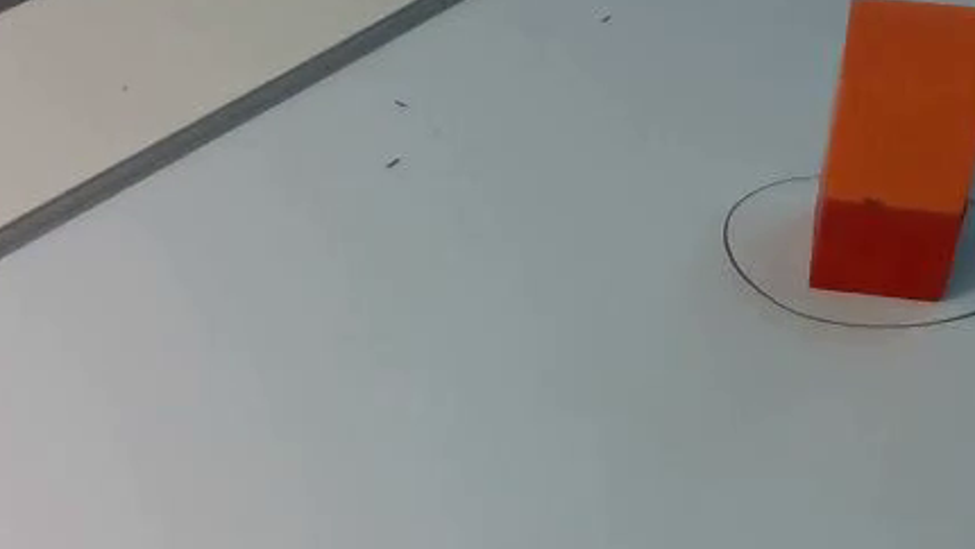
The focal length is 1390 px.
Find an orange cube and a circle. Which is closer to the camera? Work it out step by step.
Orange cube: at (917, 75), depth ≈ 46.1 cm
Circle: at (769, 223), depth ≈ 56.3 cm
Compare the depths: 46.1 < 56.3
Closer to the camera: orange cube
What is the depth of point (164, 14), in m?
0.69
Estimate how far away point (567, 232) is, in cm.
56.4
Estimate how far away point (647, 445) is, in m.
0.49
